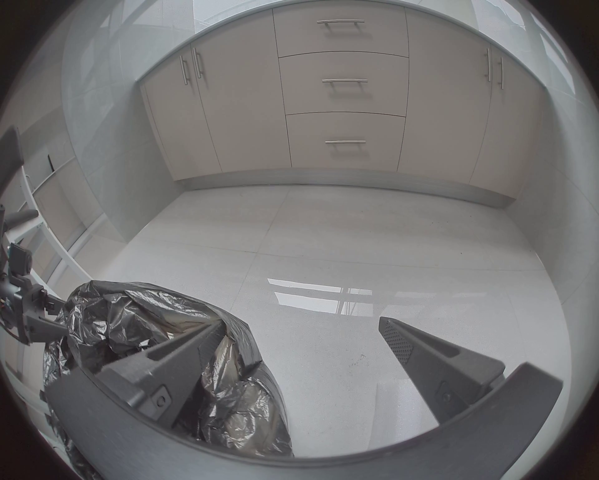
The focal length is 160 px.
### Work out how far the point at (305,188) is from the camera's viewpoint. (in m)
0.754 meters.

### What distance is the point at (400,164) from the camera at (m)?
0.551 meters.

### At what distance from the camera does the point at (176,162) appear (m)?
0.739 meters.

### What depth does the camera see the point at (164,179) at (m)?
0.766 meters.

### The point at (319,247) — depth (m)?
0.467 meters.

